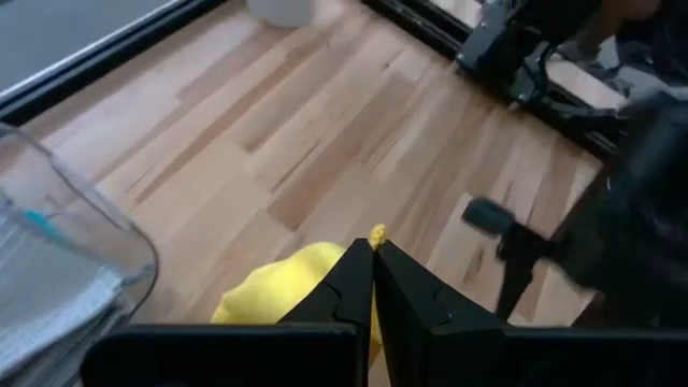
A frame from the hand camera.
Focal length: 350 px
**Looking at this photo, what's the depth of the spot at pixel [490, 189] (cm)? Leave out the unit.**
45.3

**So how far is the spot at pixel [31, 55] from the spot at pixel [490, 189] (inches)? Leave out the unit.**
21.4

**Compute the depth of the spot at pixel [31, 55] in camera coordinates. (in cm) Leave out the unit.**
36.1

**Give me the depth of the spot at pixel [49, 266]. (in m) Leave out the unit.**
0.241

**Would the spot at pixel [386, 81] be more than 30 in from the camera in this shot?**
No

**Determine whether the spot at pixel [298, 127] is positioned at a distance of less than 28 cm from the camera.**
No

